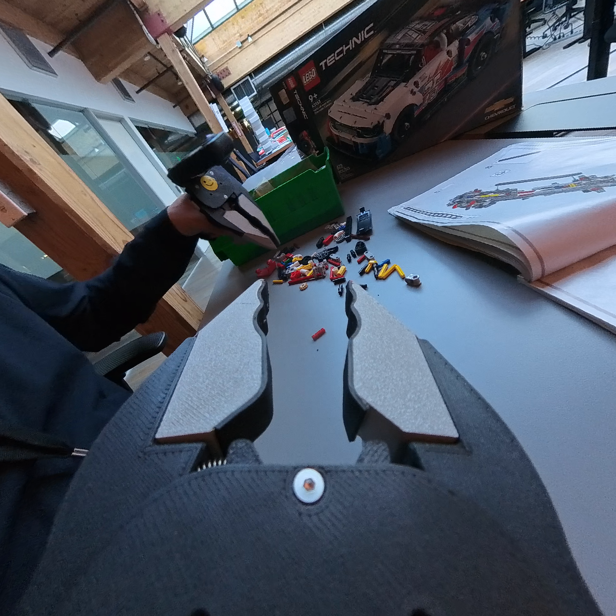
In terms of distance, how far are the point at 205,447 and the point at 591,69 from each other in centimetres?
276.3

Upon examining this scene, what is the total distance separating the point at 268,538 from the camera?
4.3 centimetres

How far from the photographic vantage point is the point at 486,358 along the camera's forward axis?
0.169 meters

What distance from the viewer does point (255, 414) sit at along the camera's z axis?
0.229 feet

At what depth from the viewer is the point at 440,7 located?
43.2cm

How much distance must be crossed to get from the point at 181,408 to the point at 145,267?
1.542ft

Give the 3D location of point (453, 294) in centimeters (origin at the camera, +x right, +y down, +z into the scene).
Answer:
(12.6, -1.2, 22.4)

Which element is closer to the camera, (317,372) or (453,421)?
(453,421)

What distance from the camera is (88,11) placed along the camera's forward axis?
11.410 ft

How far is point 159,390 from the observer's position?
0.073 meters

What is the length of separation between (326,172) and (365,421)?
18.54 inches

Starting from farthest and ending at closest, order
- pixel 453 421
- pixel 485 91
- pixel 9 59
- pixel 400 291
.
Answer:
pixel 9 59 → pixel 485 91 → pixel 400 291 → pixel 453 421

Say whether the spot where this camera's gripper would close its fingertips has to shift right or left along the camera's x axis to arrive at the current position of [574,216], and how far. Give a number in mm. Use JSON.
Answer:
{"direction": "right", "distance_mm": 187}

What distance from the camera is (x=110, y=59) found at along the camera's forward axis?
3.895 meters

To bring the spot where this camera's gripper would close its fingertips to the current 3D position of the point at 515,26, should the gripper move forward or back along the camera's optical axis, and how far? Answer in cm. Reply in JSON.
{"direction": "forward", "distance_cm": 26.3}

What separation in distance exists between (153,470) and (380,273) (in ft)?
0.897

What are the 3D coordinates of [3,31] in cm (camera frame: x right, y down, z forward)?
(-319.7, -290.1, 271.2)

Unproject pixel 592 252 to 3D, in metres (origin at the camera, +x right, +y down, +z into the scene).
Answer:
(0.196, -0.039, 0.179)

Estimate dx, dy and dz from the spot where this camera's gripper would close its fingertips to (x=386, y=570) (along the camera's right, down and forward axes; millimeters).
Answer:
(13, 55, -113)

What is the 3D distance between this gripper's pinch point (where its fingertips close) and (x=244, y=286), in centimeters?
34.4

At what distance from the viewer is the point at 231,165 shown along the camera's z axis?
2886 millimetres

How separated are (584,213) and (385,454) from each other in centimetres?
23.4

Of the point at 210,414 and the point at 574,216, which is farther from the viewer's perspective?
the point at 574,216

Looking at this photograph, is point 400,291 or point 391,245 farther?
point 391,245

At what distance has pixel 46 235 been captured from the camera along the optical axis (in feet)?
2.563

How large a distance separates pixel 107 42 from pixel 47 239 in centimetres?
522.8

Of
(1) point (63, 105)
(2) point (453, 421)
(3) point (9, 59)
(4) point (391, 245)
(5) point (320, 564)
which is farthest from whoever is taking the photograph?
(1) point (63, 105)
